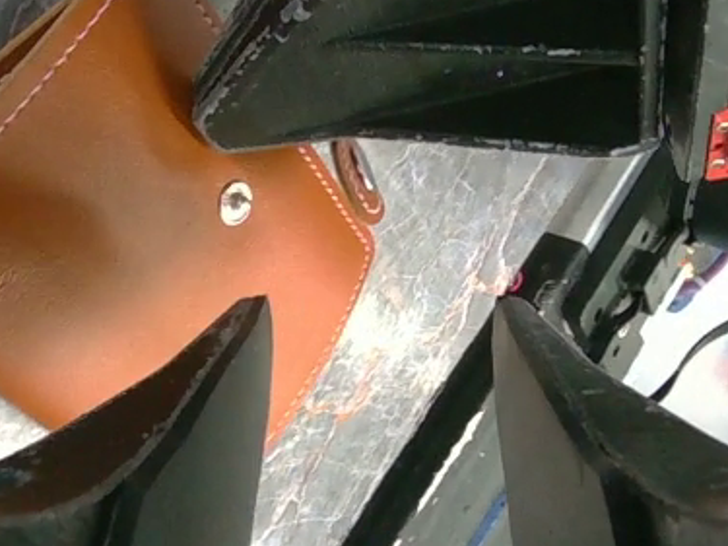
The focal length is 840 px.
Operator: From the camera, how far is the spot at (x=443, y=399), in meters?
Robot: I'd say 0.304 meters.
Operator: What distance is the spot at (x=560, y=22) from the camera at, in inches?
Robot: Looks like 4.8 inches.
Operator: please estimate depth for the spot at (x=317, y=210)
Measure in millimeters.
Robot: Close to 190 millimeters.
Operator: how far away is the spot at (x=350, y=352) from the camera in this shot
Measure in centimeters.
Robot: About 24.8 centimeters from the camera.
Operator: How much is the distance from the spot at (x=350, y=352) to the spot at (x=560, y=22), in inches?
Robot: Estimated: 5.7 inches.
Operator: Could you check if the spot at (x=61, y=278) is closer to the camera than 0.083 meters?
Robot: No
